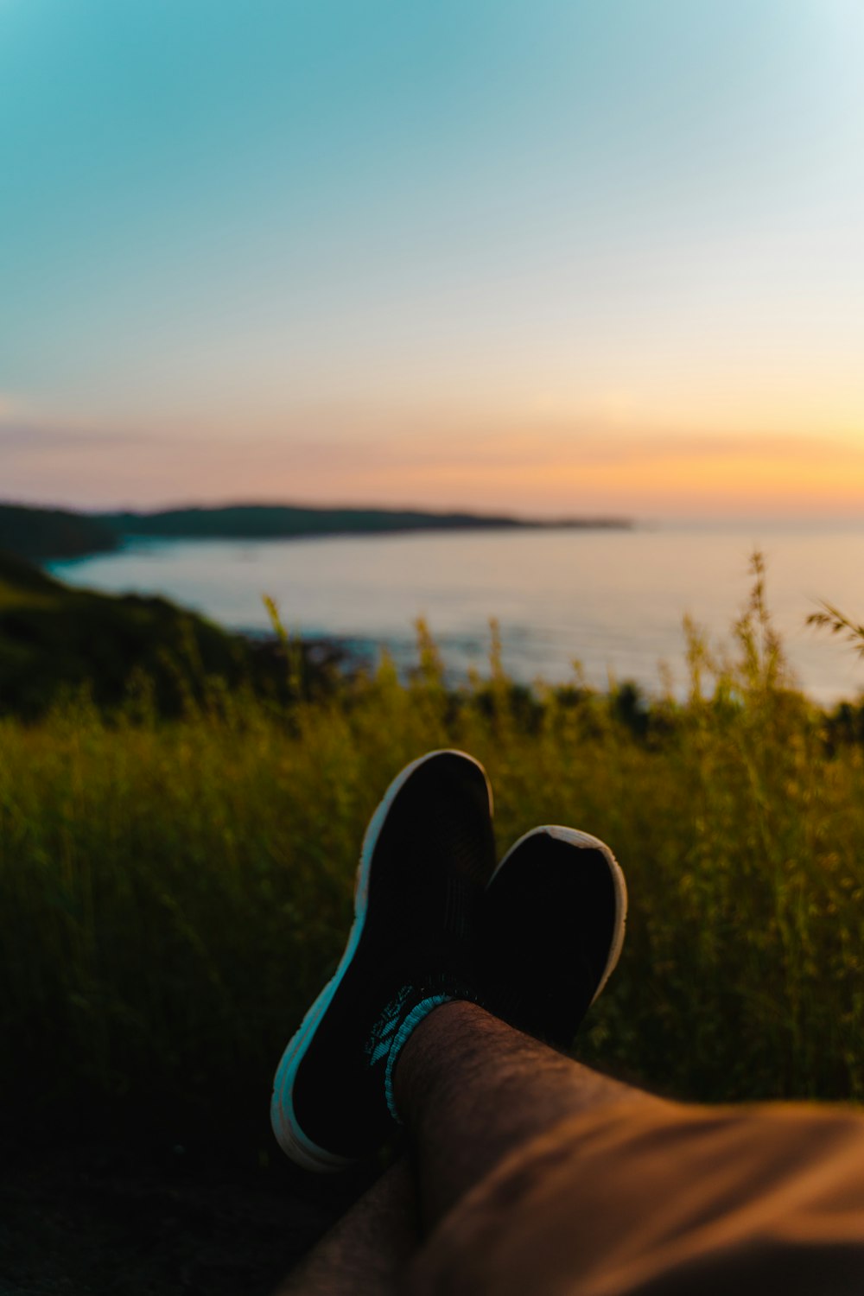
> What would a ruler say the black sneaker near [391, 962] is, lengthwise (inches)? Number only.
11.1
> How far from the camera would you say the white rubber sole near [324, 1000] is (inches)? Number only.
25.1
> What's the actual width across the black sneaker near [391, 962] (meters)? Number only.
0.089
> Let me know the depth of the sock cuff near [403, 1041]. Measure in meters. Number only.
0.551
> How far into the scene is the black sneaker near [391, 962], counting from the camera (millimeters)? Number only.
637
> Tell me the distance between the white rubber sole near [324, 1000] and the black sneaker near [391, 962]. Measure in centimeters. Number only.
5.0
